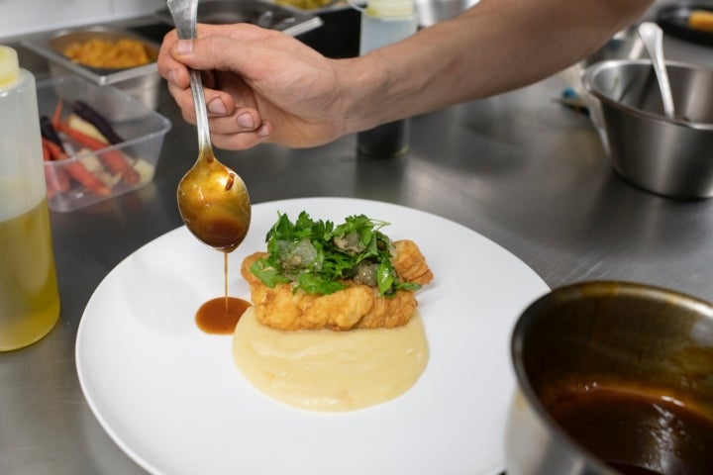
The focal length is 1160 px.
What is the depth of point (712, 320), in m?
0.63
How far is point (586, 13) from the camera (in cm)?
98.1
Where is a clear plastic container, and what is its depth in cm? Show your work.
Pixel: (99, 159)
Edges: (96, 202), (103, 86)
Apparent span = sqrt((103 - 96)**2 + (202 - 86)**2) = 116 px
Actual span ~ 9.6 cm
Distance from the camera = focal length * actual span / apparent span = 1160 * 9.6 / 116 = 96.0 cm
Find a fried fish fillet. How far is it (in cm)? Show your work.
Pixel: (340, 301)
Edges: (254, 309), (431, 279)
Apparent span = sqrt((431 - 254)**2 + (309 - 279)**2) = 180 px
Actual span ~ 12.2 cm
Distance from the camera = focal length * actual span / apparent span = 1160 * 12.2 / 180 = 78.6 cm
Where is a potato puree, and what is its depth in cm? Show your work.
Pixel: (330, 362)
Edges: (235, 360), (425, 366)
Apparent span = sqrt((425 - 235)**2 + (366 - 360)**2) = 190 px
Actual span ~ 12.6 cm
Distance from the camera = focal length * actual span / apparent span = 1160 * 12.6 / 190 = 76.9 cm
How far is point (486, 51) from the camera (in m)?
0.96
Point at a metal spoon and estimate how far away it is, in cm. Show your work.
Pixel: (658, 62)
Edges: (648, 22), (672, 118)
Apparent span = sqrt((672 - 648)**2 + (118 - 22)**2) = 99 px
Actual span ~ 8.8 cm
Distance from the camera = focal length * actual span / apparent span = 1160 * 8.8 / 99 = 103.1 cm
